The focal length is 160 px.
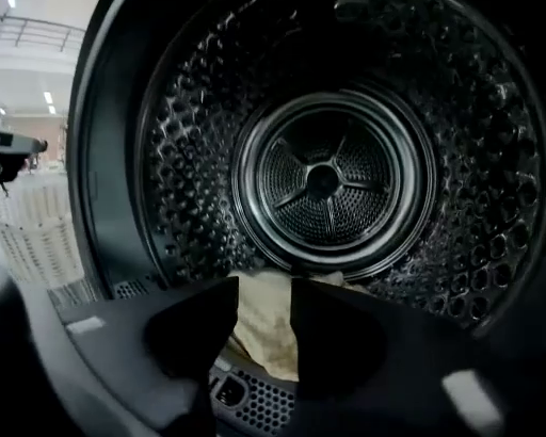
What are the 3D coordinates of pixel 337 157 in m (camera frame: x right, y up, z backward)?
(0.175, 0.162, -0.398)

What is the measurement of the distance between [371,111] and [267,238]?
0.448 m

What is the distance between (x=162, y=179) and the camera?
0.264 m

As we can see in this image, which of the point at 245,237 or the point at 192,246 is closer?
the point at 192,246

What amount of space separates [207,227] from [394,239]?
0.463 metres

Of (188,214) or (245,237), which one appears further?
(245,237)

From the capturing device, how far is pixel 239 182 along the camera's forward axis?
1.505ft

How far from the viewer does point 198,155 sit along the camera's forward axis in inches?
13.20

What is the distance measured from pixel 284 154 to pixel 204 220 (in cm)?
28.2

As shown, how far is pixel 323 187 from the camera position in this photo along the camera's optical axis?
428mm

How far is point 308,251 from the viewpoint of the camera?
18.32 inches

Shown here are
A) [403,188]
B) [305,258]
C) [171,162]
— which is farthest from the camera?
[305,258]

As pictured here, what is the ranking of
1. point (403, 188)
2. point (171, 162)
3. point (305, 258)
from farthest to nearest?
point (305, 258), point (403, 188), point (171, 162)

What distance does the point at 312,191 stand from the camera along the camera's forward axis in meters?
0.440

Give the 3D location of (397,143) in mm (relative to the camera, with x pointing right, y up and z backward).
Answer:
(312, 178, -320)

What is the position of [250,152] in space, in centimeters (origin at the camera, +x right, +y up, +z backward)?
(-6.6, 18.9, -43.6)

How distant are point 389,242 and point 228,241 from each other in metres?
0.419

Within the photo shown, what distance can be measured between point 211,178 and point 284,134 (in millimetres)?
236

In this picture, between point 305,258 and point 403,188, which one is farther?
point 305,258

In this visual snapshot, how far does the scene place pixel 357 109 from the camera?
0.329 m

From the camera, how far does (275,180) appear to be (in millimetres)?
462

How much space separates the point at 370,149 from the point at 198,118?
42.4 centimetres

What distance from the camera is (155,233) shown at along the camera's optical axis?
0.818ft
